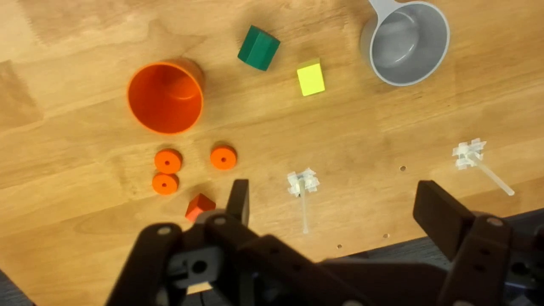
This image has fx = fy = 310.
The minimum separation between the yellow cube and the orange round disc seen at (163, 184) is 21.7 cm.
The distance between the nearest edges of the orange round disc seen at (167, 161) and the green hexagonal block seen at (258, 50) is 16.2 cm.
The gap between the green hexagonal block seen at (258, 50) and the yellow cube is 3.3 cm.
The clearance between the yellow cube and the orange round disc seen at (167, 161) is 18.9 cm.
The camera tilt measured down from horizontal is 63°.
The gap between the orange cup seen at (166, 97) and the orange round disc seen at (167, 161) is 6.3 cm.
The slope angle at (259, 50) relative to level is 3°.
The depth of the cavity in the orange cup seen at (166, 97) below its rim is 7.9 cm.
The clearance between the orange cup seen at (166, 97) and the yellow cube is 10.7 cm.
